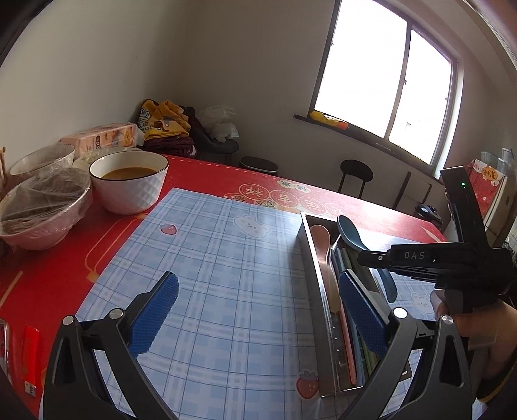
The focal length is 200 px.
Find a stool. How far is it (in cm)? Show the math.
Pixel: (261, 165)
Endpoints: (240, 160), (278, 169)
Span in the image = √((278 − 240)² + (169 − 160)²) = 39 px
Real span ≈ 22.5 cm
Depth = focal length × real span ÷ span in the image = 200 × 22.5 ÷ 39 = 115.4 cm
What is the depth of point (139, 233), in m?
0.254
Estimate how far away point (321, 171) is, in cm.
128.1
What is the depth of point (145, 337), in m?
0.064
